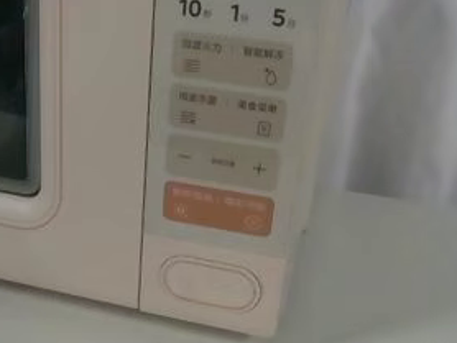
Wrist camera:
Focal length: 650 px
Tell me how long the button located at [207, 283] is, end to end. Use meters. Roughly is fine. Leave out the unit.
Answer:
0.06
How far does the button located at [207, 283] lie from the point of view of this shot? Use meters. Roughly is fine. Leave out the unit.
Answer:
0.36
